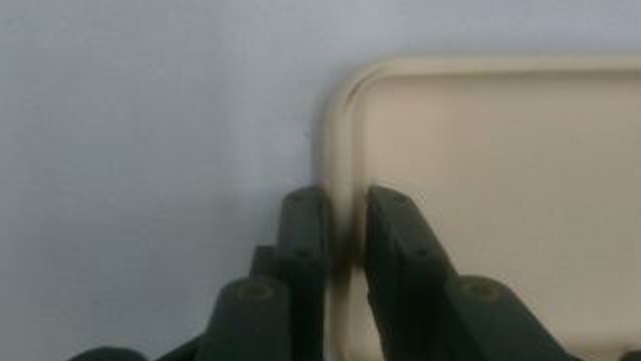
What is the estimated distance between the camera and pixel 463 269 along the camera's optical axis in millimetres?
114

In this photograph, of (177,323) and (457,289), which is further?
(177,323)

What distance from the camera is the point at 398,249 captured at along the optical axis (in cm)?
7.1

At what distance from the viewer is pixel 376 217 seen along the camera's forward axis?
8.4cm

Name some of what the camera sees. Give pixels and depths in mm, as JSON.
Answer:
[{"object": "beige case", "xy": [541, 213], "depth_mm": 119}]

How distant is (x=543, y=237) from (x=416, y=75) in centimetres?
5.7

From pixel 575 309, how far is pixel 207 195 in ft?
0.338

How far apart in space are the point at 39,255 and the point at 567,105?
13.8 cm

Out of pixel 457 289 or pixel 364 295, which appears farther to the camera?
pixel 364 295

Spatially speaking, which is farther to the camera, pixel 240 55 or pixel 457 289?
pixel 240 55

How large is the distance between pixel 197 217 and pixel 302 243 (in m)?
0.045

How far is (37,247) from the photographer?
10.2 centimetres

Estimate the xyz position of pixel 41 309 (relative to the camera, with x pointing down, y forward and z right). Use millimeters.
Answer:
(32, 105, -70)

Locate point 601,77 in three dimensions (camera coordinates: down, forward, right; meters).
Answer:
(-0.027, 0.115, 0.072)

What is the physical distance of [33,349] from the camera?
0.350ft

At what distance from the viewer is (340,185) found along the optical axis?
0.103 metres

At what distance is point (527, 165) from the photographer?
0.116m

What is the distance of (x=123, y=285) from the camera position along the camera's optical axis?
0.351ft
